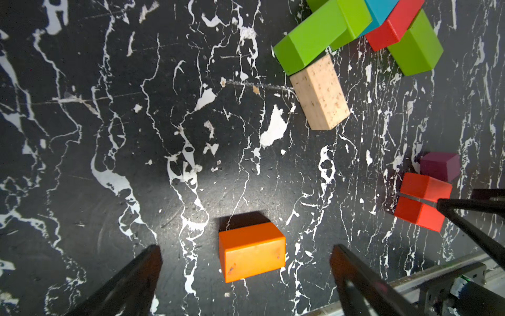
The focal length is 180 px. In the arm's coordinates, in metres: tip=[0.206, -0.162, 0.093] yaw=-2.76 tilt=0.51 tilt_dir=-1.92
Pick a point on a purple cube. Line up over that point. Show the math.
Purple cube: pixel (440, 166)
Spot straight below the gripper: (217, 202)
Error right in the picture ≈ 0.299 m
Error up in the picture ≈ 0.021 m
Picture right, in the arm's axes = (cos(yaw), sin(yaw)) = (cos(-2.76), sin(-2.76)) = (-0.928, -0.372)
Picture up, in the arm's axes = (-sin(yaw), cos(yaw)) = (0.372, -0.928)
Move = error right × picture right + error up × picture up = 0.299 × (-0.928, -0.372) + 0.021 × (0.372, -0.928) = (-0.270, -0.131) m
New position = tip + move = (0.206, -0.162) + (-0.270, -0.131) = (-0.064, -0.293) m
Distance to move = √((-0.270)² + (-0.131)²) = 0.300 m
Lined up already (within 0.02 m)? 0.300 ≥ 0.02, so no
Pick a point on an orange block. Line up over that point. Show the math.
Orange block: pixel (251, 246)
Spot straight below the gripper: (217, 202)
Error right in the picture ≈ 0.024 m
Error up in the picture ≈ -0.030 m
Picture right, in the arm's axes = (cos(yaw), sin(yaw)) = (cos(-2.76), sin(-2.76)) = (-0.928, -0.372)
Picture up, in the arm's axes = (-sin(yaw), cos(yaw)) = (0.372, -0.928)
Move = error right × picture right + error up × picture up = 0.024 × (-0.928, -0.372) + (-0.030) × (0.372, -0.928) = (-0.033, 0.019) m
New position = tip + move = (0.206, -0.162) + (-0.033, 0.019) = (0.173, -0.143) m
Distance to move = √((-0.033)² + 0.019²) = 0.038 m
Lined up already (within 0.02 m)? 0.038 ≥ 0.02, so no
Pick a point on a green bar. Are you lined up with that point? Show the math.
Green bar: pixel (297, 49)
Spot straight below the gripper: (217, 202)
Error right in the picture ≈ 0.064 m
Error up in the picture ≈ 0.127 m
Picture right, in the arm's axes = (cos(yaw), sin(yaw)) = (cos(-2.76), sin(-2.76)) = (-0.928, -0.372)
Picture up, in the arm's axes = (-sin(yaw), cos(yaw)) = (0.372, -0.928)
Move = error right × picture right + error up × picture up = 0.064 × (-0.928, -0.372) + 0.127 × (0.372, -0.928) = (-0.012, -0.142) m
New position = tip + move = (0.206, -0.162) + (-0.012, -0.142) = (0.194, -0.304) m
Distance to move = √((-0.012)² + (-0.142)²) = 0.143 m
Lined up (within 0.02 m)? 0.143 ≥ 0.02, so no
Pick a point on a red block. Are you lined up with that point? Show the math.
Red block: pixel (386, 35)
Spot straight below the gripper: (217, 202)
Error right in the picture ≈ 0.182 m
Error up in the picture ≈ 0.161 m
Picture right, in the arm's axes = (cos(yaw), sin(yaw)) = (cos(-2.76), sin(-2.76)) = (-0.928, -0.372)
Picture up, in the arm's axes = (-sin(yaw), cos(yaw)) = (0.372, -0.928)
Move = error right × picture right + error up × picture up = 0.182 × (-0.928, -0.372) + 0.161 × (0.372, -0.928) = (-0.109, -0.217) m
New position = tip + move = (0.206, -0.162) + (-0.109, -0.217) = (0.097, -0.379) m
Distance to move = √((-0.109)² + (-0.217)²) = 0.243 m
Lined up (within 0.02 m)? 0.243 ≥ 0.02, so no
